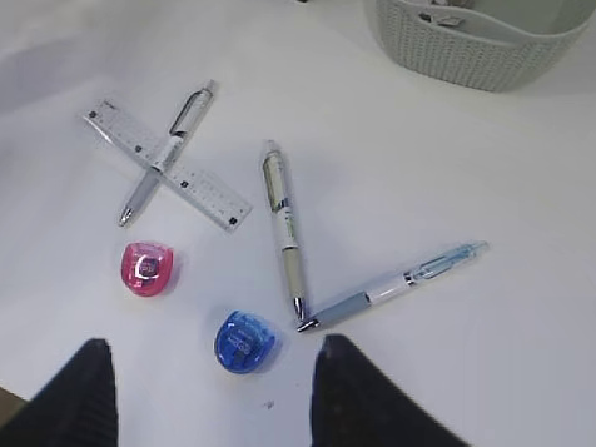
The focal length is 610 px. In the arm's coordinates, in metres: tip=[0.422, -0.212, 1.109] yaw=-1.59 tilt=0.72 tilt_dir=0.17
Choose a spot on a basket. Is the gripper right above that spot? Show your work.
Basket: pixel (490, 36)
Going straight down, the gripper lands at: (275, 385)
Error right in the picture ≈ 0.156 m
Error up in the picture ≈ 0.228 m
Picture right, in the arm's axes = (cos(yaw), sin(yaw)) = (cos(-1.59), sin(-1.59)) = (-0.019, -1.000)
Picture up, in the arm's axes = (-sin(yaw), cos(yaw)) = (1.000, -0.019)
Move = error right · picture right + error up · picture up = 0.156 · (-0.019, -1.000) + 0.228 · (1.000, -0.019) = (0.225, -0.160) m
Target = tip + move = (0.422, -0.212) + (0.225, -0.160) = (0.647, -0.372) m
Distance to move = √(0.225² + (-0.160)²) = 0.276 m
Lined up (within 0.02 m)? 0.276 ≥ 0.02, so no
